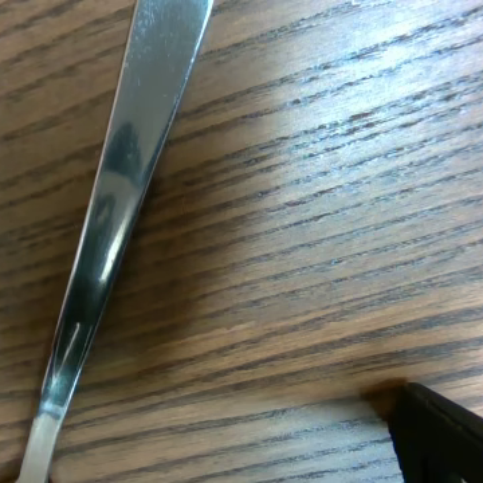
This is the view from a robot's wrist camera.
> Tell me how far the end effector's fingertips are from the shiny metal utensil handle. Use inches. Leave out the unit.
3.0
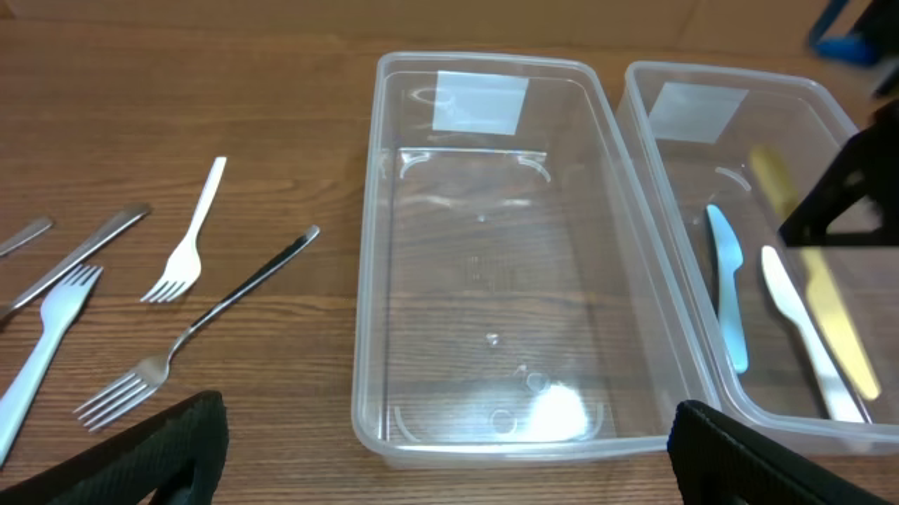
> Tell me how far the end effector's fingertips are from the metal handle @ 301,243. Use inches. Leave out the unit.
12.3
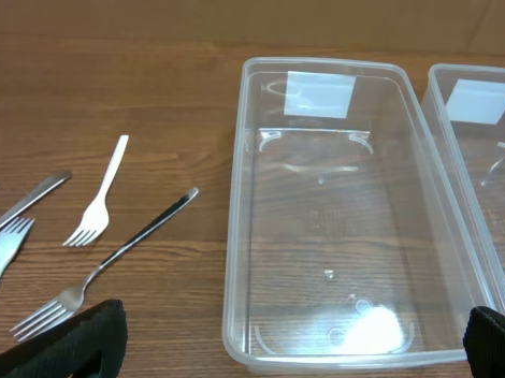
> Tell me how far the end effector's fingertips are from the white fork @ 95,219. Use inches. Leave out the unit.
13.2
